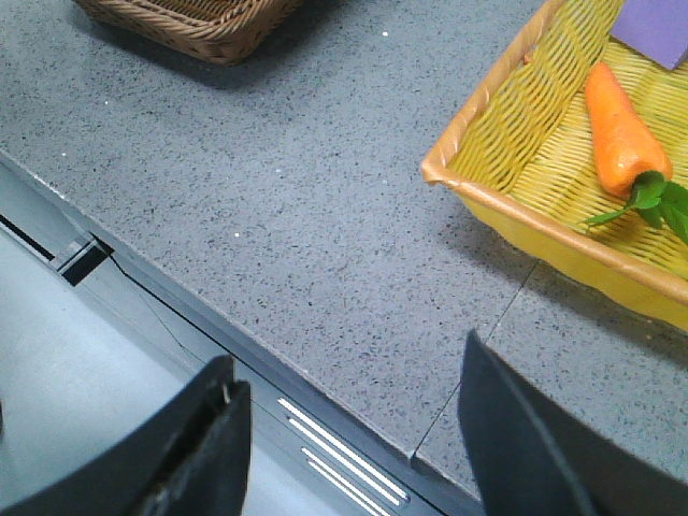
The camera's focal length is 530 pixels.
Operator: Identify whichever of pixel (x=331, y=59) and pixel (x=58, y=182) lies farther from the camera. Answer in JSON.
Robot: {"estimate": "pixel (x=331, y=59)"}
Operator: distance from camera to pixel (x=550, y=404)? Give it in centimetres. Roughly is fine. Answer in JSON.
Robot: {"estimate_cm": 9}
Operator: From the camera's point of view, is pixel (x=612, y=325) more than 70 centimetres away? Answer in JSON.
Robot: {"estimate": false}
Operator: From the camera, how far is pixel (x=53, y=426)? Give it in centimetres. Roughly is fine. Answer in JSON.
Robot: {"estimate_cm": 118}
